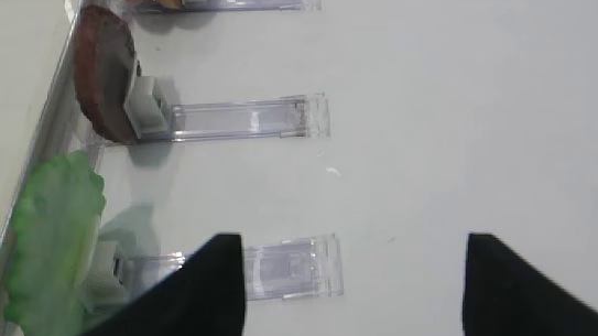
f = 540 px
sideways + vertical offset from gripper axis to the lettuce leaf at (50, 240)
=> left 14.4 cm, down 6.4 cm
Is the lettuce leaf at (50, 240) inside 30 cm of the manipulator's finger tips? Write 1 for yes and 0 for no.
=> 1
